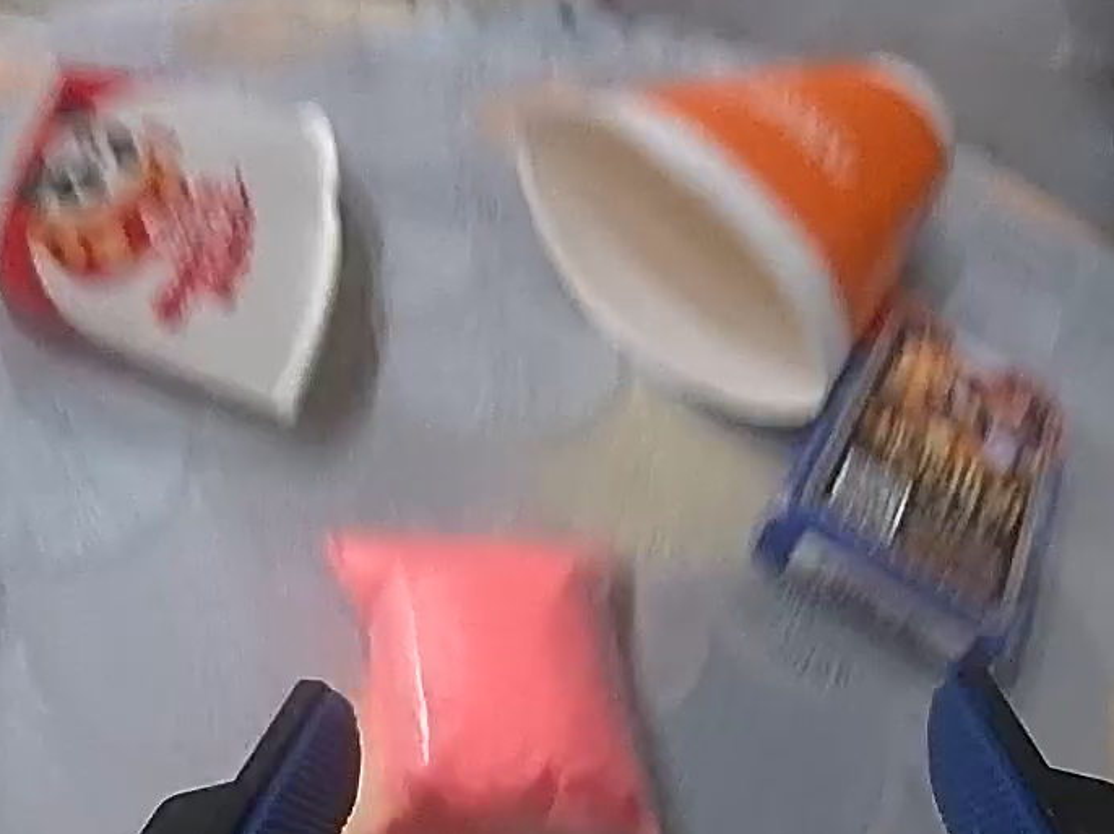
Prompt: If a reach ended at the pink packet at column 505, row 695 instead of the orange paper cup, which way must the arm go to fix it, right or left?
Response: right

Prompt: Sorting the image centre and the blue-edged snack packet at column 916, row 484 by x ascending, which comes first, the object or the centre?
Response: the centre

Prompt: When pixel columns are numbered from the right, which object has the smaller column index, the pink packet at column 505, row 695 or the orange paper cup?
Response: the orange paper cup

